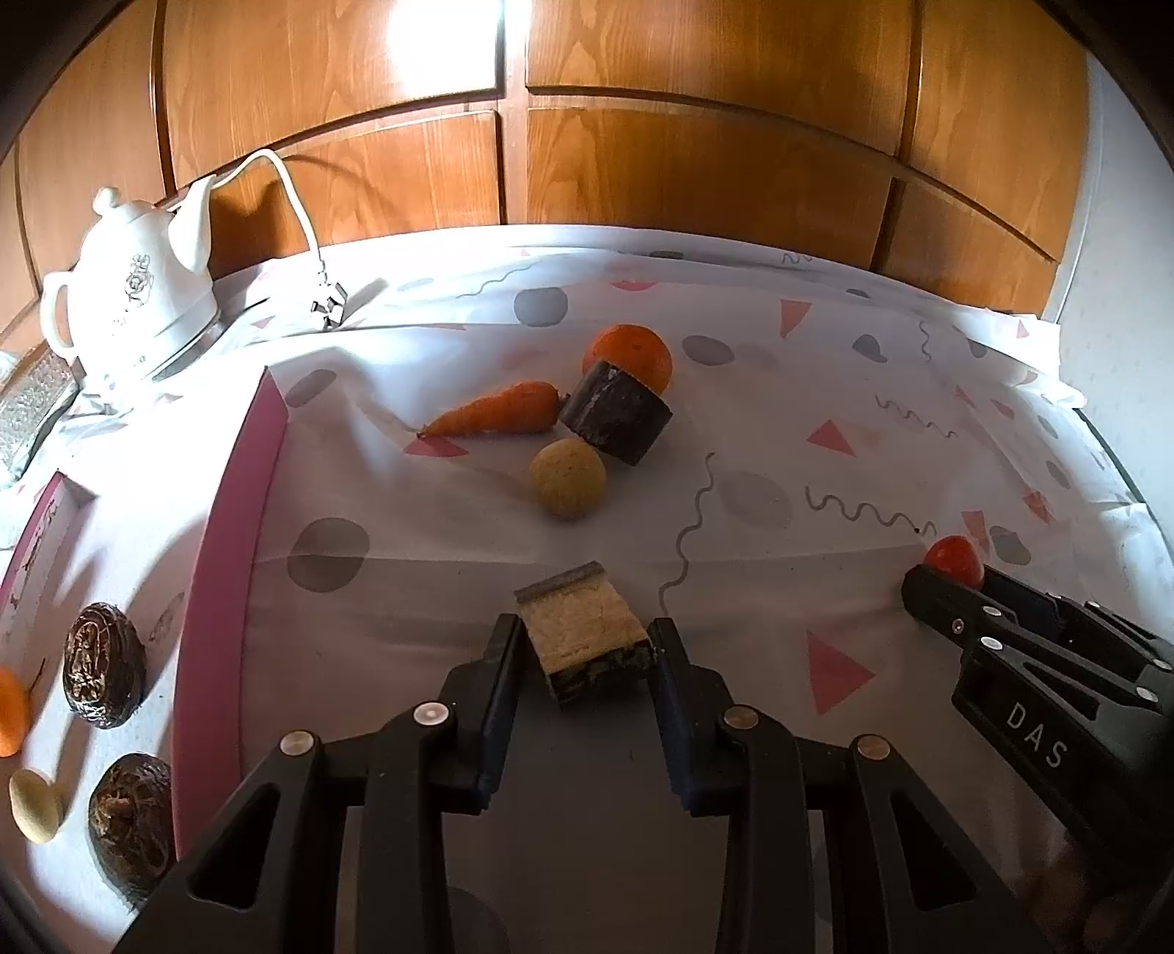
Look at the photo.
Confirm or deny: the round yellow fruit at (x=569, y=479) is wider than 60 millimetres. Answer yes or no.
No.

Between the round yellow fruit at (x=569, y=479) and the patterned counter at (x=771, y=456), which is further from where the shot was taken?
I'd go with the patterned counter.

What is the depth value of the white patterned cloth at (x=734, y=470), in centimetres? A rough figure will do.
Looks like 17 centimetres.

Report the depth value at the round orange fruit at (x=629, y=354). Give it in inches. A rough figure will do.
It's 7 inches away.

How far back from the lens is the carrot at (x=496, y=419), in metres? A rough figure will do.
0.17 metres or so.

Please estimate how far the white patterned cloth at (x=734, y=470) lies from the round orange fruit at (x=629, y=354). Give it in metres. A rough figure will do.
I'd say 0.06 metres.

